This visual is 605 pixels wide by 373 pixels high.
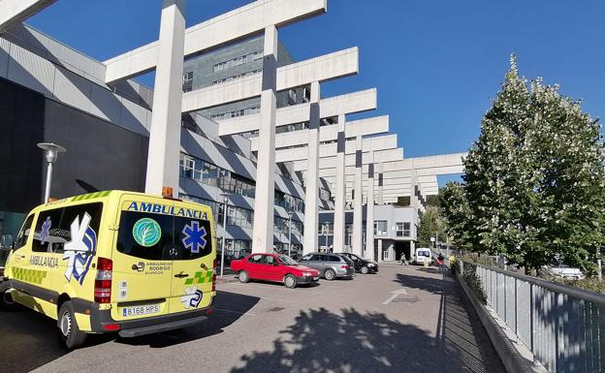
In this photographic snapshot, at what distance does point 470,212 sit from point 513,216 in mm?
1377

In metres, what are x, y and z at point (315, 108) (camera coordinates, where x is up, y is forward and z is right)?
(5.84, 28.66, 0.97)

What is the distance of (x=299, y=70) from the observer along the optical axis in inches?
1016

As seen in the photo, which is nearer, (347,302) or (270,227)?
(347,302)

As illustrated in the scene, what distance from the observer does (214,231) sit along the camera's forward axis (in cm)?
780

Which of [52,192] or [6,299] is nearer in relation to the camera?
[6,299]

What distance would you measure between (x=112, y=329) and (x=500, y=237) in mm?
9683

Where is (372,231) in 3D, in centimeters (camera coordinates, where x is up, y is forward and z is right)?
(-523, 4512, 824)

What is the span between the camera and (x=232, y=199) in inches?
1304

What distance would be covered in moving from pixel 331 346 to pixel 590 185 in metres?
8.24

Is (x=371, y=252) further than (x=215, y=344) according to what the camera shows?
Yes

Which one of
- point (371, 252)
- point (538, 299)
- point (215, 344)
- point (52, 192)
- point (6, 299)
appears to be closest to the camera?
point (538, 299)

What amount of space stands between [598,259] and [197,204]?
10751 mm

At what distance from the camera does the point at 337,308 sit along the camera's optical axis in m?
11.2

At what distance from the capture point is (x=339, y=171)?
1366 inches

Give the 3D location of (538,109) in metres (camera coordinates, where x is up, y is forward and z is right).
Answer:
(2.28, 11.48, 7.04)

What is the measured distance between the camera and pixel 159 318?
6301mm

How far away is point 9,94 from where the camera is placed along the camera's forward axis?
16.4m

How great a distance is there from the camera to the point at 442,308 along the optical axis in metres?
11.9

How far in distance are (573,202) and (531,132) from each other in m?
2.15

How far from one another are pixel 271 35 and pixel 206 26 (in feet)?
11.6

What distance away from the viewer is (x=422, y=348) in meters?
6.98

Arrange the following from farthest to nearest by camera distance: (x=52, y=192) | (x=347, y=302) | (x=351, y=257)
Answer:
(x=351, y=257) → (x=52, y=192) → (x=347, y=302)
